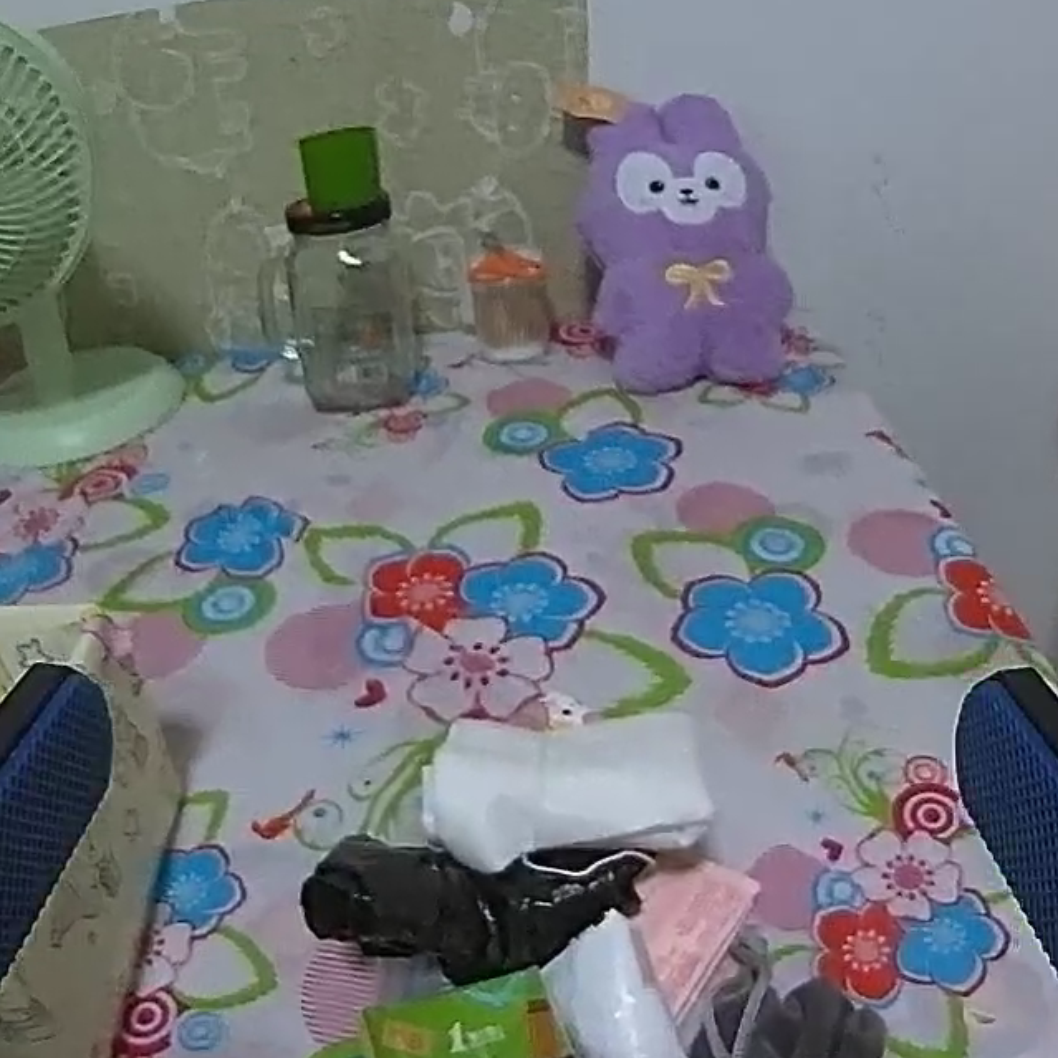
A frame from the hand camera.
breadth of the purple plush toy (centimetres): 12.0
